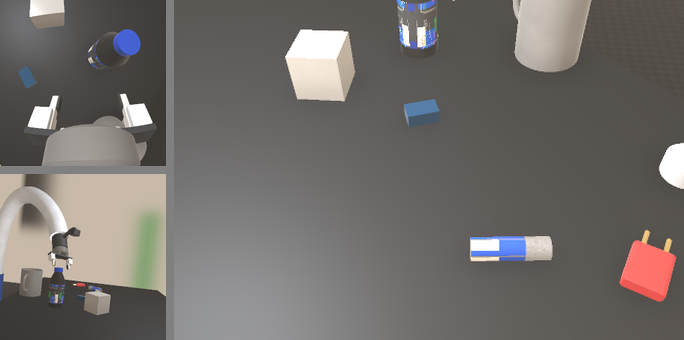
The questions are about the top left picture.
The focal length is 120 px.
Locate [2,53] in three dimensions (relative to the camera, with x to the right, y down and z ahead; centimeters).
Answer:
(-17.8, -6.0, 22.0)

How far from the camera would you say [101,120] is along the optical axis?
24.7cm

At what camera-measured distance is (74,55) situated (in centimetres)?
24.4

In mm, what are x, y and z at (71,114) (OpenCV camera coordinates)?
(-25, 67, 252)

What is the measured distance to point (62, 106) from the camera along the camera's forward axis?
0.248 m

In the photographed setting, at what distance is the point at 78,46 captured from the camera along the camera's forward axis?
0.244 meters

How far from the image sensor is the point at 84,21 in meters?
0.242

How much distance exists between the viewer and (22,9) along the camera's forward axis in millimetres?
217

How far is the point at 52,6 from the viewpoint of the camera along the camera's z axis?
172 millimetres

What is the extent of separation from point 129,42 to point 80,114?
0.606ft

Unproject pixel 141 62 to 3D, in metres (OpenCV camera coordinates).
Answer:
(0.143, -0.048, 0.269)

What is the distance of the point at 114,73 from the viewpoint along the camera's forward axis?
0.260 metres

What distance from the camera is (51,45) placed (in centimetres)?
23.5
